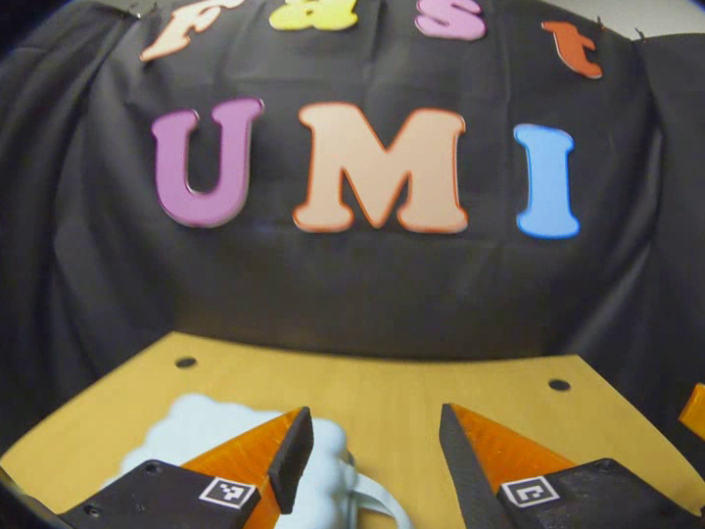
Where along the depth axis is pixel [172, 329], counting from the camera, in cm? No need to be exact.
Around 76cm.

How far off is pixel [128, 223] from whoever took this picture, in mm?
I'd say 657mm.

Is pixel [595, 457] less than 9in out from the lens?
Nope.

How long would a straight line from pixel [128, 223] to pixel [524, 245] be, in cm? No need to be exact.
96cm

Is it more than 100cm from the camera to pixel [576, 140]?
Nope.

